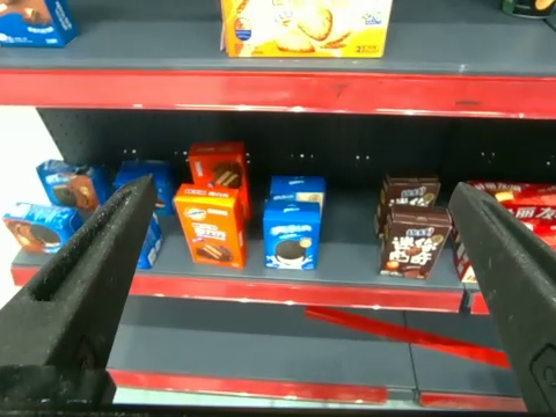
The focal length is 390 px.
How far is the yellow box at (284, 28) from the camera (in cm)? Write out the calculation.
True size ≈ 16.8 cm
Edge pixels: (222, 28), (387, 28)
Size in pixels = 387 - 222 = 165 px
Depth = focal length * true size / size in pixels = 390 * 16.8 / 165 = 39.7 cm
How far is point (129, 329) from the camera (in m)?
1.068
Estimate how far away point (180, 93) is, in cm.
42.0
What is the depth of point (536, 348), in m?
0.085
